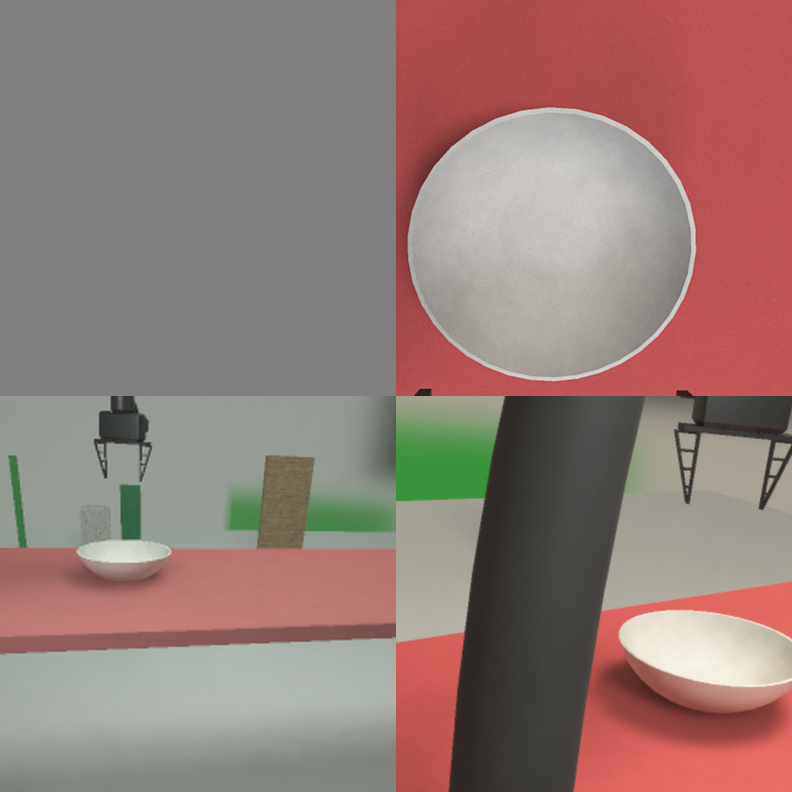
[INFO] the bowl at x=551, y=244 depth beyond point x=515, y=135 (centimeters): 4.9
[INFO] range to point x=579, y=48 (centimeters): 27.1
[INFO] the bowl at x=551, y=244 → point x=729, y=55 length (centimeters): 19.4
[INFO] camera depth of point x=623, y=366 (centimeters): 33.4
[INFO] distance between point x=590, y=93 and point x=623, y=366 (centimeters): 23.4
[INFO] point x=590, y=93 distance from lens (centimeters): 28.0
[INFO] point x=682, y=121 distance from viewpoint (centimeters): 29.5
